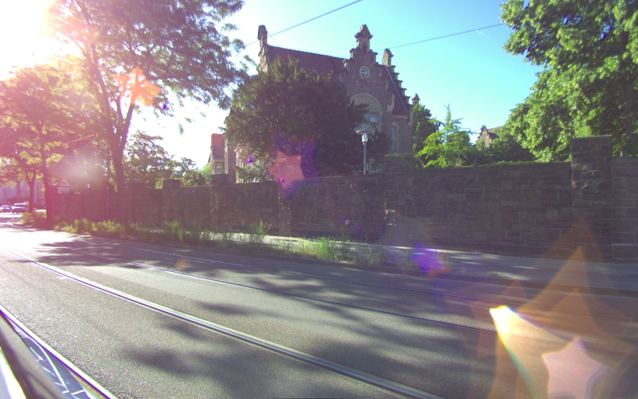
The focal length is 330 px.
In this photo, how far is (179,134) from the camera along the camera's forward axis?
1990 centimetres

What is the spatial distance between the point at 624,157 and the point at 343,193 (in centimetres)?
732

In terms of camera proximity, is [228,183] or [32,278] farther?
[228,183]

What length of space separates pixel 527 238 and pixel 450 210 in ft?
6.45

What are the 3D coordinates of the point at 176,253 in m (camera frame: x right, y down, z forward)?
(-4.46, 1.75, 10.78)

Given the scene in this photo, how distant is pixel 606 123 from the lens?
53.3 feet

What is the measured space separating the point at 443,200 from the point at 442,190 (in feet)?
1.03

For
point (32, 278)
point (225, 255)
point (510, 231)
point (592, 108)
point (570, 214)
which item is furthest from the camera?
point (592, 108)

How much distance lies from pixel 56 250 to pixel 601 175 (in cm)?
1605

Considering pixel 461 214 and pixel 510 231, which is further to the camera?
pixel 461 214

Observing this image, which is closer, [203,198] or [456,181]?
[456,181]

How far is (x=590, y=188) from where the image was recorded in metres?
7.50

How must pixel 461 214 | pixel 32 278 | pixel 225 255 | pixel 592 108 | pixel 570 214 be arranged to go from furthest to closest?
pixel 592 108 → pixel 225 255 → pixel 461 214 → pixel 570 214 → pixel 32 278

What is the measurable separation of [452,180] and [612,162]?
342 cm

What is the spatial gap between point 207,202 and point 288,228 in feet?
19.1

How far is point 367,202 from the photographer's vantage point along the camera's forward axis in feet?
36.6

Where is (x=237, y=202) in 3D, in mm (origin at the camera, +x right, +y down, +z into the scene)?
(-3573, 182, 15441)

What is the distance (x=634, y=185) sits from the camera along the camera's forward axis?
23.7ft

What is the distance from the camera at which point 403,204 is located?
405 inches

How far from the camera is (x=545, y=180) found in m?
8.04

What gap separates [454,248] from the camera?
930 cm

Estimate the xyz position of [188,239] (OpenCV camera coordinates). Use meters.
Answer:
(-4.30, 1.39, 11.38)

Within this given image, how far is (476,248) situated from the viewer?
29.4ft
